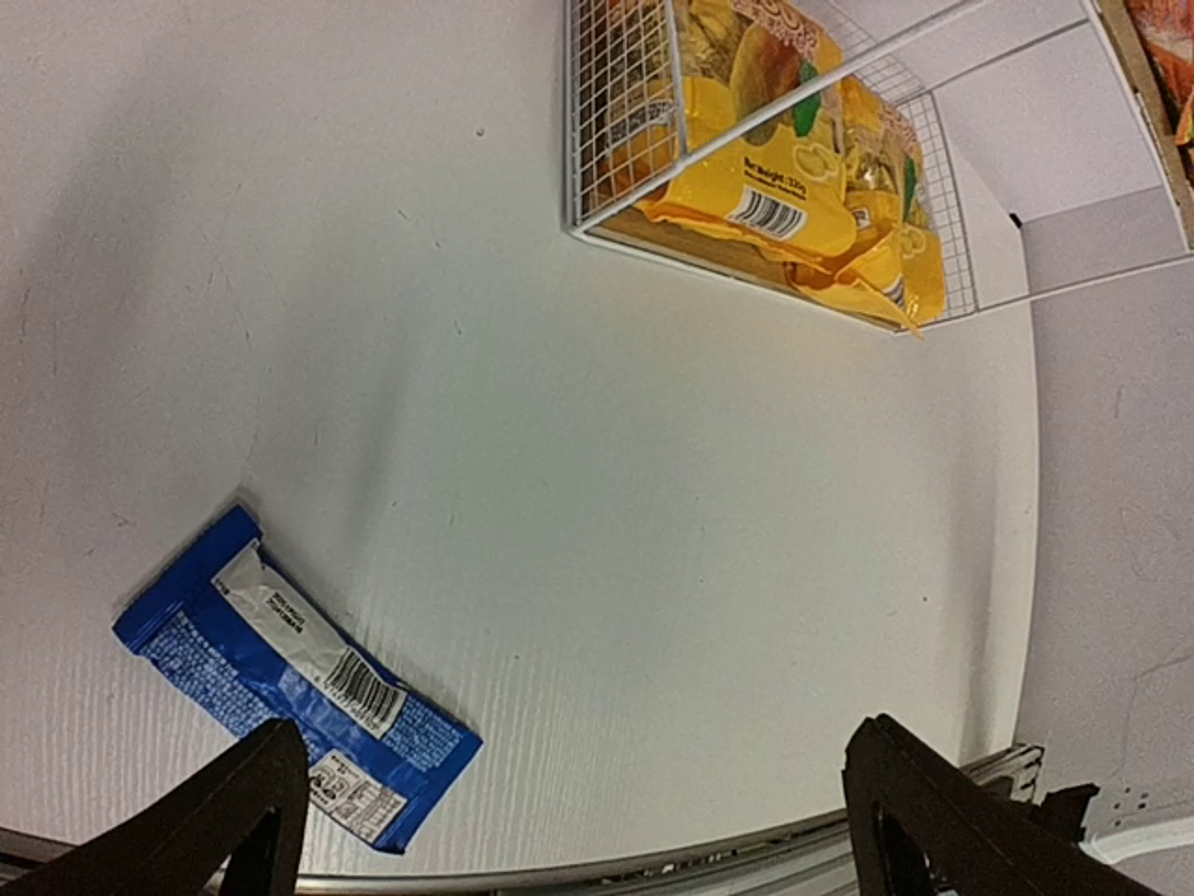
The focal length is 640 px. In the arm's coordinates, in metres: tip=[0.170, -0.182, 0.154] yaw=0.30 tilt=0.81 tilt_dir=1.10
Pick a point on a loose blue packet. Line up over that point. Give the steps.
Loose blue packet: pixel (280, 682)
Spot straight below the gripper: (333, 615)
Error right in the picture ≈ -0.024 m
Error up in the picture ≈ -0.020 m
Picture right, in the arm's axes = (cos(yaw), sin(yaw)) = (cos(0.30), sin(0.30)) = (0.955, 0.296)
Picture up, in the arm's axes = (-sin(yaw), cos(yaw)) = (-0.296, 0.955)
Move = error right × picture right + error up × picture up = -0.024 × (0.955, 0.296) + (-0.020) × (-0.296, 0.955) = (-0.017, -0.026) m
Target = tip + move = (0.170, -0.182) + (-0.017, -0.026) = (0.153, -0.208) m
Distance to move = √((-0.017)² + (-0.026)²) = 0.031 m
Lined up before the move (within 0.02 m)? 0.031 ≥ 0.02, so no
